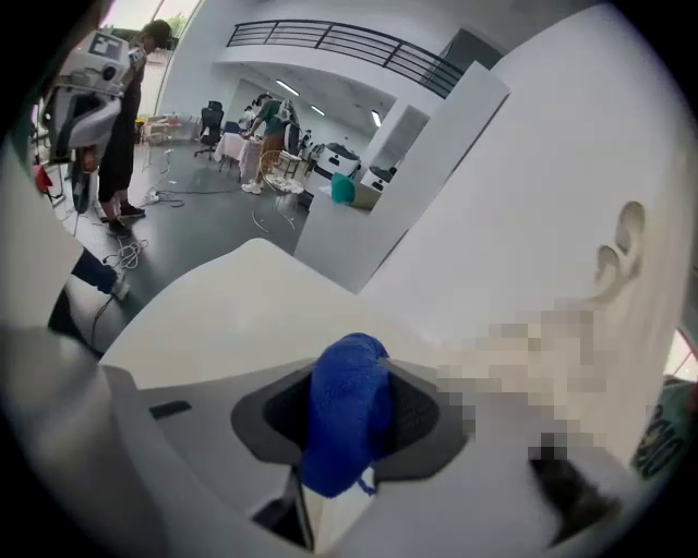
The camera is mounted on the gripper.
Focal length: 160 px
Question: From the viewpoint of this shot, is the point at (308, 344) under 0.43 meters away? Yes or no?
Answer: Yes

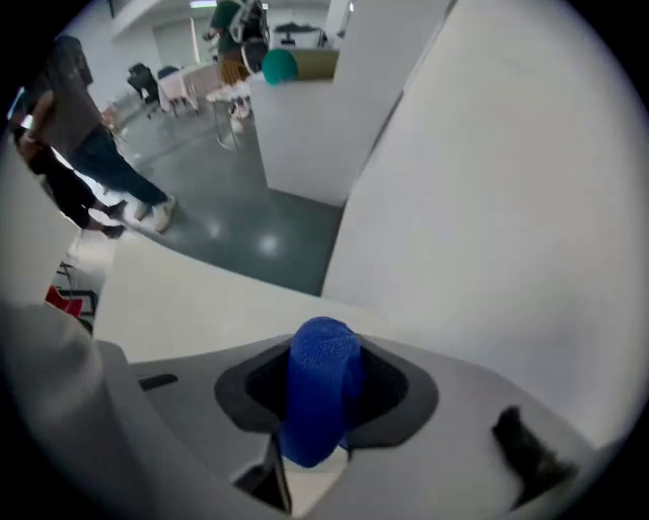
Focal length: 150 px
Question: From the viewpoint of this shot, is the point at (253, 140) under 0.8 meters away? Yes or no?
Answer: No

